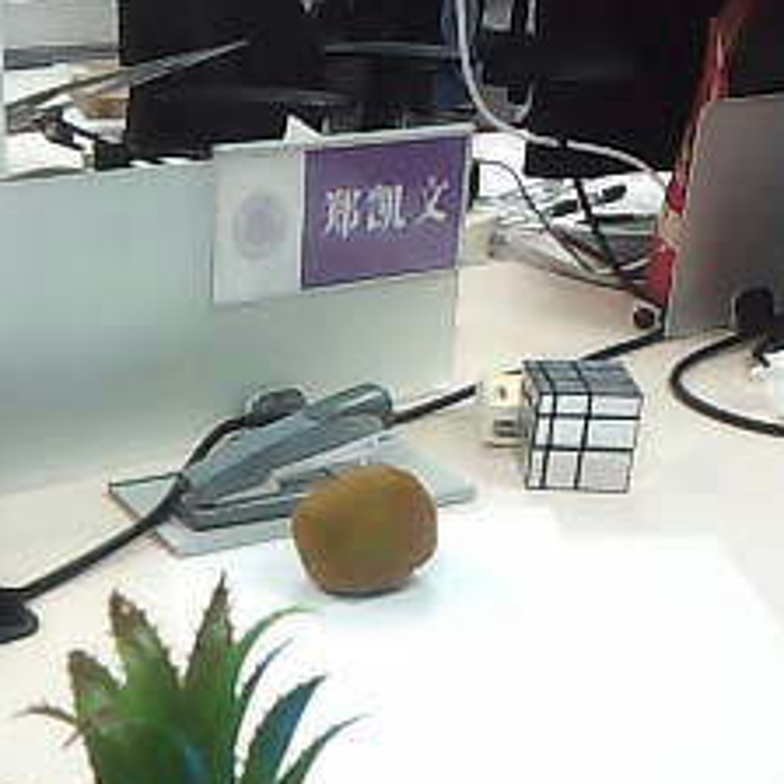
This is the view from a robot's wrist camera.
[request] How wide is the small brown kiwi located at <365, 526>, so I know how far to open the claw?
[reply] About 6.6 cm.
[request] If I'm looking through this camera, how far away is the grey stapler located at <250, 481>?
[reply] About 82.1 cm.
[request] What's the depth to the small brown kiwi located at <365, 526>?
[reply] About 74.4 cm.
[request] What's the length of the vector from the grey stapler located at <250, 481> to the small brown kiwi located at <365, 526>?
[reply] About 10.0 cm.
